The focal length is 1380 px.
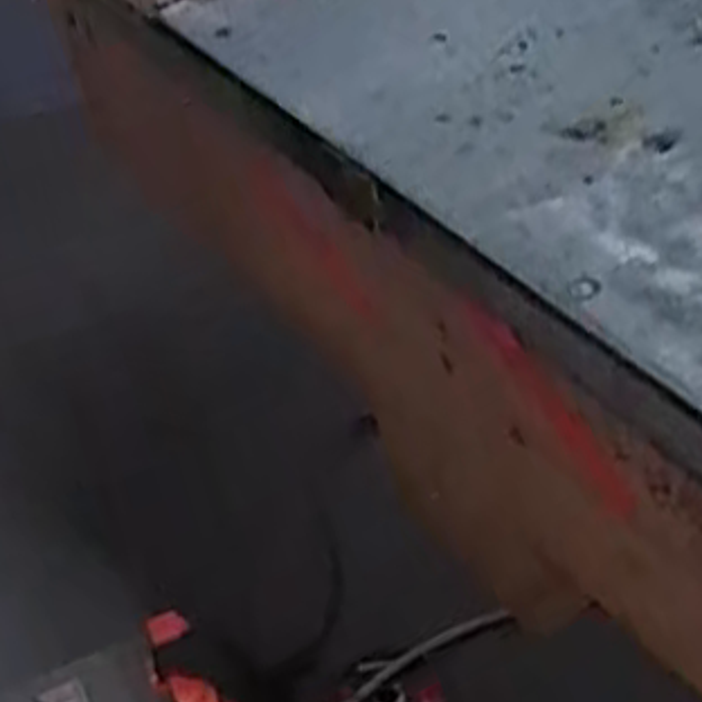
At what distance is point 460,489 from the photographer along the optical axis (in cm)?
45.3

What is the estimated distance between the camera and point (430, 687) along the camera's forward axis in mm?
1016

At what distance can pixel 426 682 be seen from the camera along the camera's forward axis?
1.023 m

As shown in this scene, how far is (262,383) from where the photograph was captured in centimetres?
145.6

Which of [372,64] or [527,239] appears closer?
[527,239]

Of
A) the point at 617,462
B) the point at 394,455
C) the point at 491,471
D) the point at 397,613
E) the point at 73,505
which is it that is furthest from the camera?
the point at 73,505

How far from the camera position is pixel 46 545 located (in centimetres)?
163.8

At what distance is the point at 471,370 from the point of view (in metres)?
0.398

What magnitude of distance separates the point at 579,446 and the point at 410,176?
0.276 ft

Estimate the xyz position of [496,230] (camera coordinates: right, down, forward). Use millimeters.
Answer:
(37, -30, 349)

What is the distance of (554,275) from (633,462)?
5.0cm

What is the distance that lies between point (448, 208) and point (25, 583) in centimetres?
142.1

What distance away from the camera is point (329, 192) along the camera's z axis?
41.6cm

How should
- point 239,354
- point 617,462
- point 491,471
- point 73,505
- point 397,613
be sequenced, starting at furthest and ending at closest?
point 73,505
point 239,354
point 397,613
point 491,471
point 617,462

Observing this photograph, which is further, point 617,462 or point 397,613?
point 397,613

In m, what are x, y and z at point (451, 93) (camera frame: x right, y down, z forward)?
(0.029, -0.073, 0.396)

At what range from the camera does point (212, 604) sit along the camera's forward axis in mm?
1718

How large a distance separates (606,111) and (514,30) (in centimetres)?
5.4

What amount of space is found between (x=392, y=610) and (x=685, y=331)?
2.389 feet

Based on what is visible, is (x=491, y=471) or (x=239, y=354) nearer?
(x=491, y=471)

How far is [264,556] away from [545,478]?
1304mm

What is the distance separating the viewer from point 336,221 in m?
0.428

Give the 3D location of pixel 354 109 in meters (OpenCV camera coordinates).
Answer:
(0.001, -0.069, 0.401)
